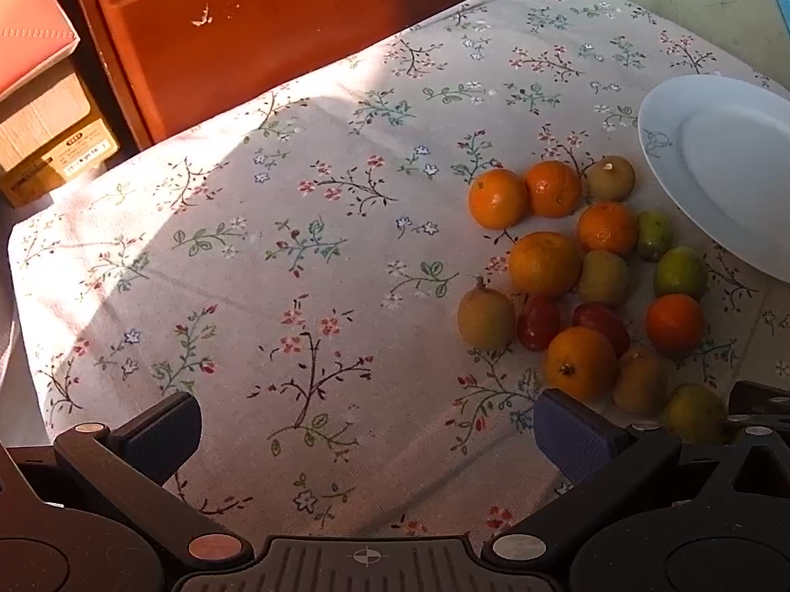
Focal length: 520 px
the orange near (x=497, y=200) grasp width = 0.03 m
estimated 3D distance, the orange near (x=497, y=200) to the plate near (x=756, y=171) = 0.20 m
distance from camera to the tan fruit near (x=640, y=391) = 0.19 m
